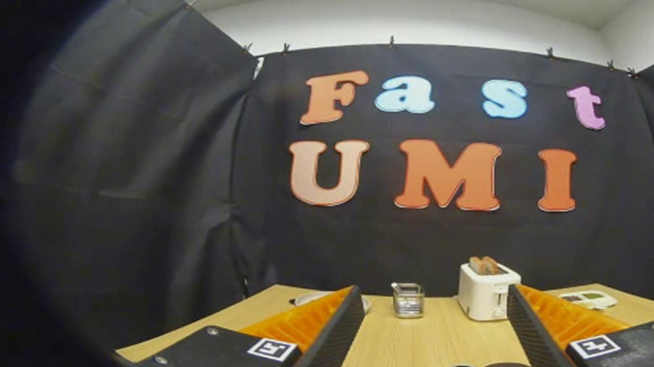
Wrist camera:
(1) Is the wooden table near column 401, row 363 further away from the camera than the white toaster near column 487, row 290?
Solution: No
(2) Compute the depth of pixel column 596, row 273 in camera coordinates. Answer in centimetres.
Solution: 71.4 centimetres
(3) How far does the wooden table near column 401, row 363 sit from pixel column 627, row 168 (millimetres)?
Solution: 1212 millimetres
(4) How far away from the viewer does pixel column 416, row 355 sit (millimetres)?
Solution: 510 millimetres
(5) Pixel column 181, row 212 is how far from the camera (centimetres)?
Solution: 109.2 centimetres
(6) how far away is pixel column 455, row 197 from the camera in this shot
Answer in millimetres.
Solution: 965 millimetres
